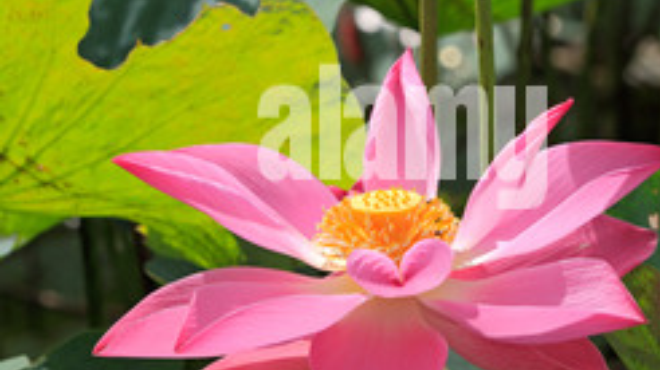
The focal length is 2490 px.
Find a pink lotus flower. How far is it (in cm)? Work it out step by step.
Location: (395, 264)
Endpoints: (111, 328), (653, 237)
Size in pixels = √((653 − 111)² + (328 − 237)²) = 550 px
True size ≈ 21.2 cm
Distance from the camera = focal length × true size ÷ size in pixels = 2490 × 21.2 ÷ 550 = 96.0 cm
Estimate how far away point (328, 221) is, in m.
1.024
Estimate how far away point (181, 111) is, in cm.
113.4
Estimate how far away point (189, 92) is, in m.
1.129
